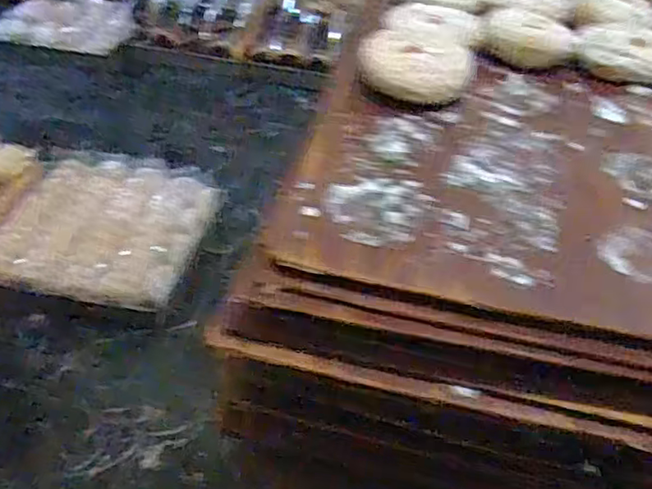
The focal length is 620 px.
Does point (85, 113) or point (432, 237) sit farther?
point (85, 113)

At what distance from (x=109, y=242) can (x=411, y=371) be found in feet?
3.464

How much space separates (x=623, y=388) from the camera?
0.351 meters

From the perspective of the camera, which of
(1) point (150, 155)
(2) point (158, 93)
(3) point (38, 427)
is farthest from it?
(2) point (158, 93)

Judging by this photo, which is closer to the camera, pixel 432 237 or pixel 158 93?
pixel 432 237

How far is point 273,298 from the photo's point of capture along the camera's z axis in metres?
0.376

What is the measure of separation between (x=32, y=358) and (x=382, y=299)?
952 mm

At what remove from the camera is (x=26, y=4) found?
2090 millimetres

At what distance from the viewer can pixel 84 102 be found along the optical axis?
1722 millimetres

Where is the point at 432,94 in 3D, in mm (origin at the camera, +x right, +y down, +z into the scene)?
(86, -119, 501)

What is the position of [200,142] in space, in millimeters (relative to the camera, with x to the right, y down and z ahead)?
(-329, -267, 1664)

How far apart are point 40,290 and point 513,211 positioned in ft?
3.383

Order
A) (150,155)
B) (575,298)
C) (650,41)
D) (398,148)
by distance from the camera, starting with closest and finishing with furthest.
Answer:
(575,298)
(398,148)
(650,41)
(150,155)

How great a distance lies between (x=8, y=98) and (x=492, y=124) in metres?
1.562

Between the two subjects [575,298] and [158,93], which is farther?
[158,93]

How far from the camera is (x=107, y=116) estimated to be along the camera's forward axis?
1680 mm

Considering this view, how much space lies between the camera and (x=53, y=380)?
1.097m

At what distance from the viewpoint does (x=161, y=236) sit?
4.333 ft

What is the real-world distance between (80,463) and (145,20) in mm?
1551

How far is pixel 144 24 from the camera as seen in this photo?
2102mm

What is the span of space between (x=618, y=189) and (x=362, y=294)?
209 millimetres

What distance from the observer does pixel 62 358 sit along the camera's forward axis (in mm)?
1130

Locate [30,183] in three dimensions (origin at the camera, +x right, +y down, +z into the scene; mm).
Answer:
(-653, -133, 1405)
